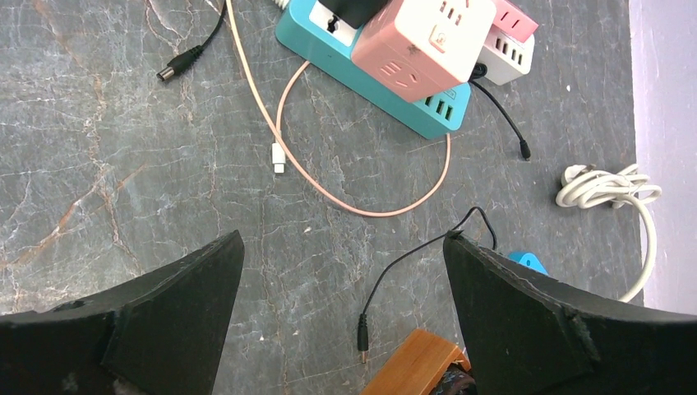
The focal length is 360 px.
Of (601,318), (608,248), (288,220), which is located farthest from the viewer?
(608,248)

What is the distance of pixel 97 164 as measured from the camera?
0.203m

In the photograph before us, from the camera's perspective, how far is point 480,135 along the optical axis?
346 millimetres

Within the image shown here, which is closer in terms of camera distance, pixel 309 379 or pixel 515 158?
pixel 309 379

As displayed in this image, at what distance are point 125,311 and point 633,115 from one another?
2.032 ft

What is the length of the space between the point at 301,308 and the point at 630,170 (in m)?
0.432

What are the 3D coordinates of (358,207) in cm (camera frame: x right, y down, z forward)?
(0.9, 0.7, 27.9)

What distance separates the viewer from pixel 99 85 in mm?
206

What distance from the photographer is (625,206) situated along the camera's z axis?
0.460m

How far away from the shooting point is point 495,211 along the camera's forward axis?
34.8 cm

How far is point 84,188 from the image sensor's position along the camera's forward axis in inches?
7.84

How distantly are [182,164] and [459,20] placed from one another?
191 millimetres

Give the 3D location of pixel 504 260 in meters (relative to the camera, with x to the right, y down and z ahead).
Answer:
(0.048, 0.019, 0.108)

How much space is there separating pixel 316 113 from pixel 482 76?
173 millimetres

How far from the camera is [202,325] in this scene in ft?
0.350

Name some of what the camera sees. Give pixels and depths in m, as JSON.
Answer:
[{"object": "teal strip", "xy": [370, 90], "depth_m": 0.272}]

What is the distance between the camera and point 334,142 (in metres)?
0.273

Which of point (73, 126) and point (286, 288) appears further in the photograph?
point (286, 288)
